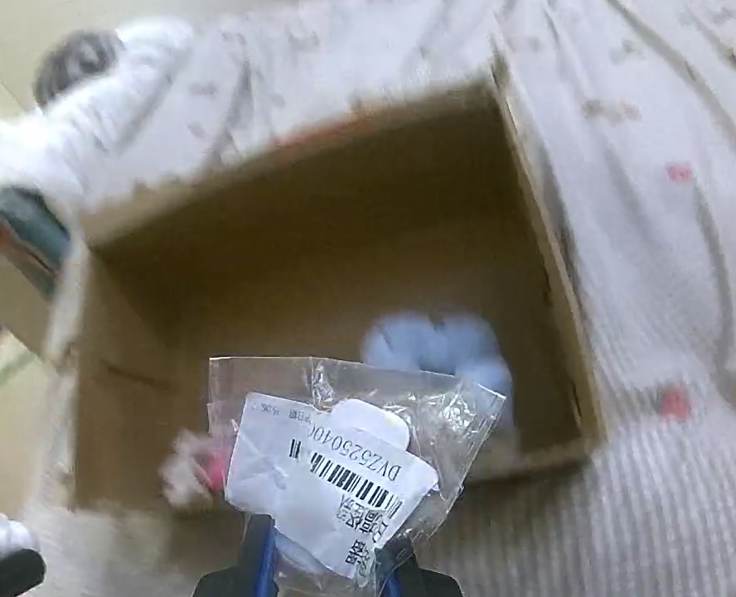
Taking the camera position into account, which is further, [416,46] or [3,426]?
[3,426]

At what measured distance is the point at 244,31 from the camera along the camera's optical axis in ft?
3.60

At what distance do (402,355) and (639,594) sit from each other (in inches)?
6.94

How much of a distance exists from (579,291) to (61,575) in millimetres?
444

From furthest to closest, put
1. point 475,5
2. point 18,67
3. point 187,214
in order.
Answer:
point 18,67, point 475,5, point 187,214

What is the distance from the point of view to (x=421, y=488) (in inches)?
4.16

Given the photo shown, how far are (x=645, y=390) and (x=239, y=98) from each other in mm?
858

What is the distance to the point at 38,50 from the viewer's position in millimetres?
1405

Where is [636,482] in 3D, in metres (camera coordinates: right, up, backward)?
(0.133, -0.082, -0.211)

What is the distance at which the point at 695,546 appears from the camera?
0.584ft

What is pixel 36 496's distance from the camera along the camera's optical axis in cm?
39.0

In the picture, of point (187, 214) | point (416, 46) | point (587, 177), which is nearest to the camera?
point (187, 214)

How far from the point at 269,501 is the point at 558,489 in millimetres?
172

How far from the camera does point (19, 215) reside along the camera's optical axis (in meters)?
0.57

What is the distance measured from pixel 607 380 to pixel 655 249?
0.373ft

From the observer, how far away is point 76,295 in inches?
22.99

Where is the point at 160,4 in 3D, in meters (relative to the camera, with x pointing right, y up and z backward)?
(-0.654, 1.037, -1.420)

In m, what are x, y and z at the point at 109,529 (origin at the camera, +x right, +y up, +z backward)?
(-0.188, -0.161, -0.307)

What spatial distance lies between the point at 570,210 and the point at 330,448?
32.4cm

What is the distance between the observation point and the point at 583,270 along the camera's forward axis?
32.8cm

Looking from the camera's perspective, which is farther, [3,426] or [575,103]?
[3,426]

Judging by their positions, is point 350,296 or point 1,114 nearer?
point 350,296

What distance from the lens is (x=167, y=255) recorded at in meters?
0.35
